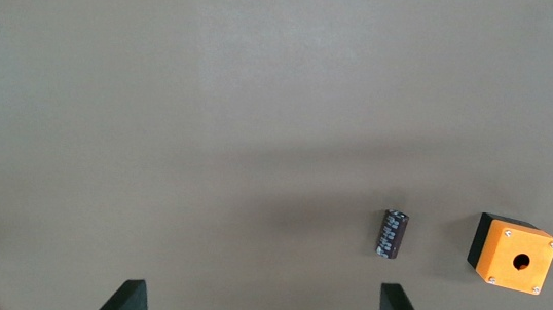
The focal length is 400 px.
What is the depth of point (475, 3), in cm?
50.6
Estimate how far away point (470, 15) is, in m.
0.51
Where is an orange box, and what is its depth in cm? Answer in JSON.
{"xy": [514, 254], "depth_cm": 49.3}
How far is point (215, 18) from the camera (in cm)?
52.3
